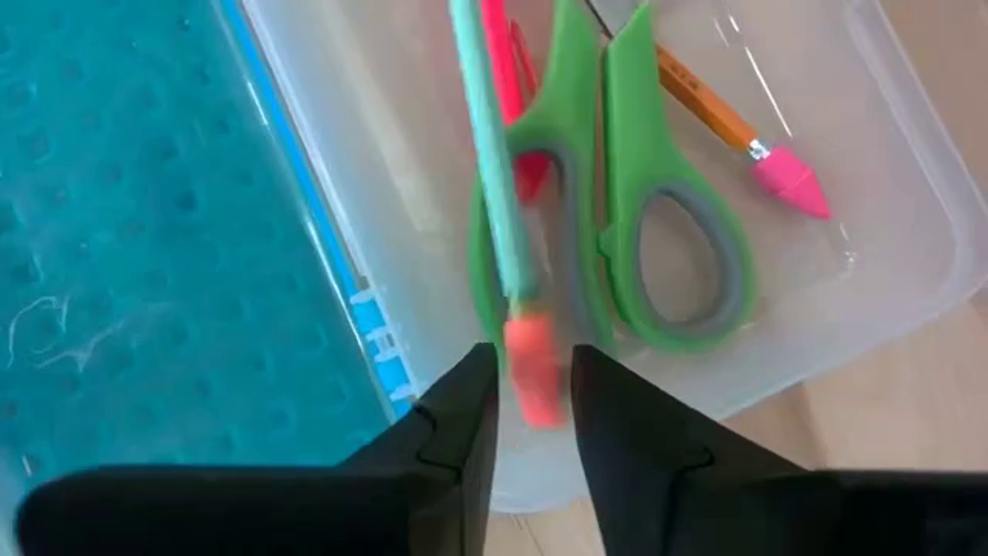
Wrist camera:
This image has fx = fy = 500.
- If the photo were read like a map with north at the top, which of the orange pencil at (726,132) or the teal lid at (139,232) would be further south?
[A] the teal lid
[B] the orange pencil
- [A] the teal lid
- Looking at this photo, which side of the orange pencil at (726,132) holds the teal lid at (139,232), left or right?
[A] right
[B] left
- [B] left
- If the gripper moves left in the camera's view, relative to the teal lid at (139,232) is it heading toward it or away from it?
[A] away from it
[B] toward it
- [B] toward it
- Stitching this image onto the right end of a panorama, would the orange pencil at (726,132) sit nearer the stitch line than the far edge?
[A] yes
[B] no
- [B] no
